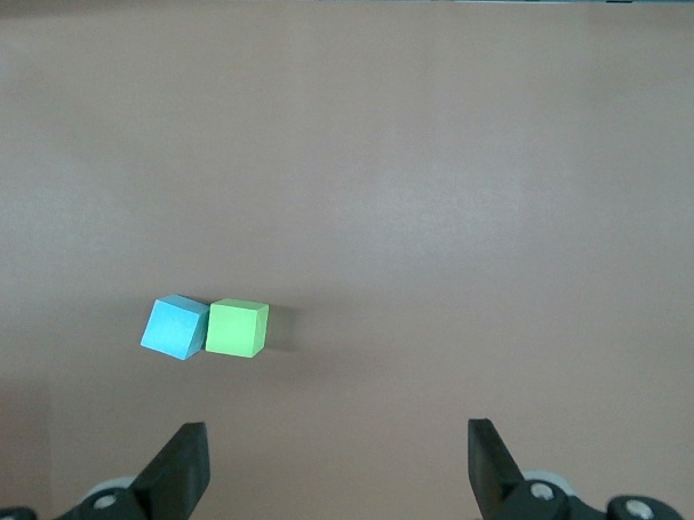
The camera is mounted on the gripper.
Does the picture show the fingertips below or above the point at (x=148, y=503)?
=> Above
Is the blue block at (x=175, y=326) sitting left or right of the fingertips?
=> Left
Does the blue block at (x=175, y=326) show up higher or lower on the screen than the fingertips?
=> Higher
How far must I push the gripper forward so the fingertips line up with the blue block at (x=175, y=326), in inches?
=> ~14.9 inches
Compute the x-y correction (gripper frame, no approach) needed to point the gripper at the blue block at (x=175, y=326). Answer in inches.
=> Left: 8.8 inches, down: 2.3 inches
